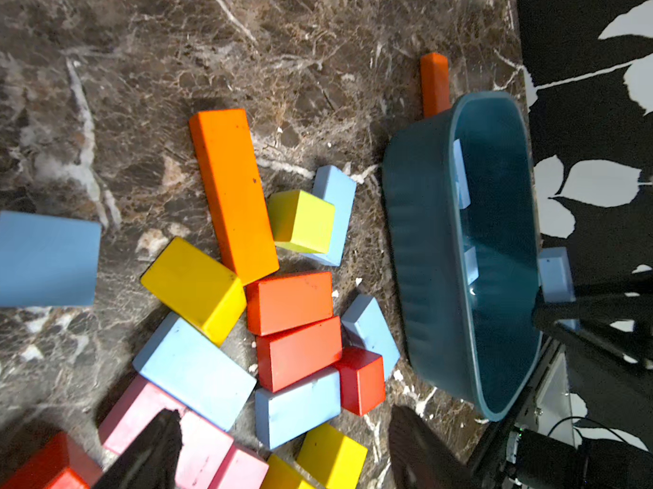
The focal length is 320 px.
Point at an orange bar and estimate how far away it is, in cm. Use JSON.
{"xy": [220, 130], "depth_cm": 16.7}
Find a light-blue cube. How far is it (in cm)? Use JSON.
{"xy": [46, 249], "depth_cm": 11.0}
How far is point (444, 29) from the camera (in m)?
0.35
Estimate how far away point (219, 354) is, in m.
0.16
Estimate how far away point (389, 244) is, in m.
0.28
